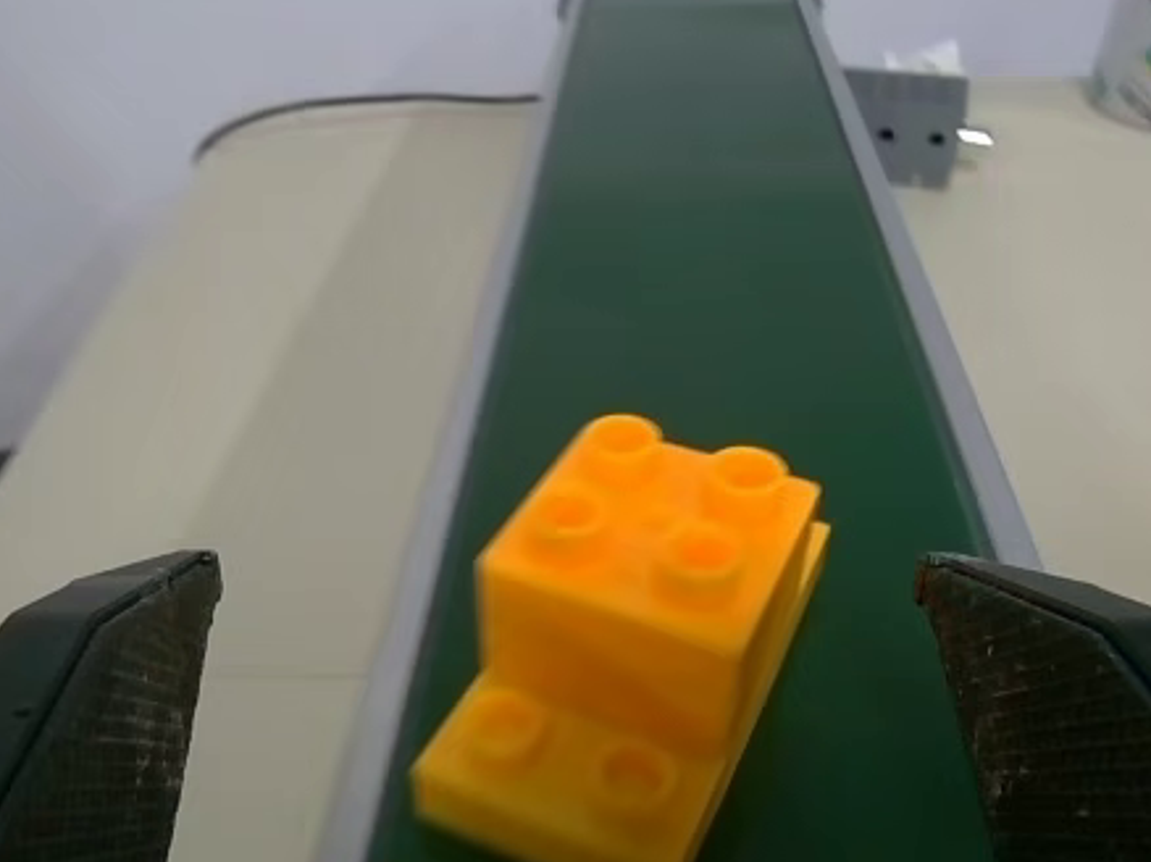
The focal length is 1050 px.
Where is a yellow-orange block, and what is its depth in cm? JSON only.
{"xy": [642, 653], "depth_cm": 11.0}
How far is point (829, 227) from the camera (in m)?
0.228
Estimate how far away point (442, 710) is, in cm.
13.1
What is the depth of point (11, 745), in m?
0.064
